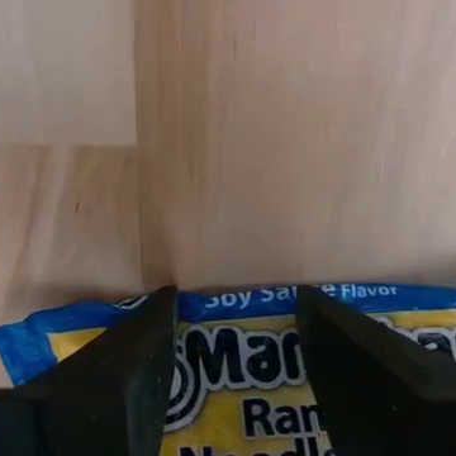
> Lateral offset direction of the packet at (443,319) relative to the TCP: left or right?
right
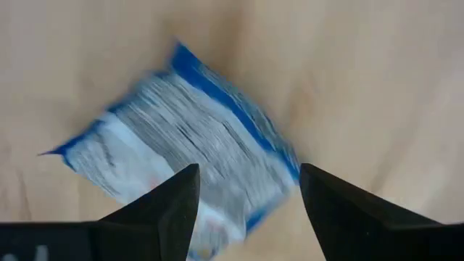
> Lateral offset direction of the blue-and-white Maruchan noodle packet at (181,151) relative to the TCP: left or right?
left
